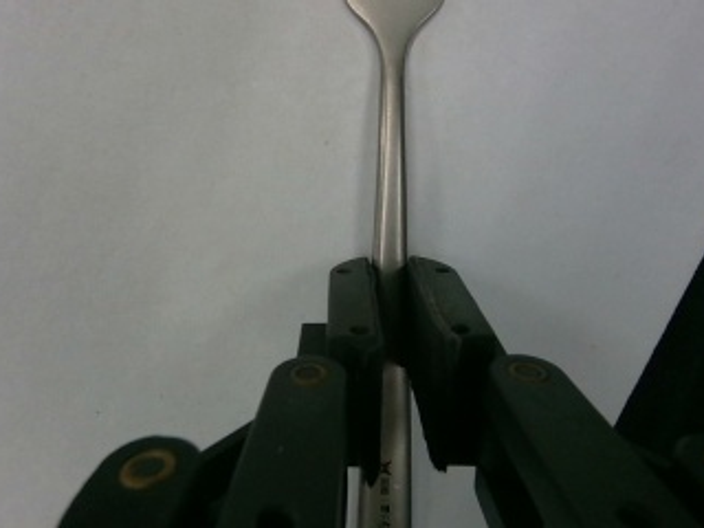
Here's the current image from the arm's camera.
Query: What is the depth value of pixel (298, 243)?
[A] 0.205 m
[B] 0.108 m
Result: B
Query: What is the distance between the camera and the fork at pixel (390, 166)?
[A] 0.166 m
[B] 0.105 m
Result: B
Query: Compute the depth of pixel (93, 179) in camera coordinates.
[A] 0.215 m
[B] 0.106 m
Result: B
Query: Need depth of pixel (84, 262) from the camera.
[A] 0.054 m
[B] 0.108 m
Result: B
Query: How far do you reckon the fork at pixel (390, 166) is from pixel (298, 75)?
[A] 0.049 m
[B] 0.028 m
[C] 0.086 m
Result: B
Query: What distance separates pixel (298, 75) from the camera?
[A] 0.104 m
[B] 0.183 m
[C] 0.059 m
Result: A
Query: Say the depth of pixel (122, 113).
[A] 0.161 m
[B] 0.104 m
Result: B
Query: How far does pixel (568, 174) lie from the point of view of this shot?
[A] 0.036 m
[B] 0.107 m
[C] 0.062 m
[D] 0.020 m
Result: B
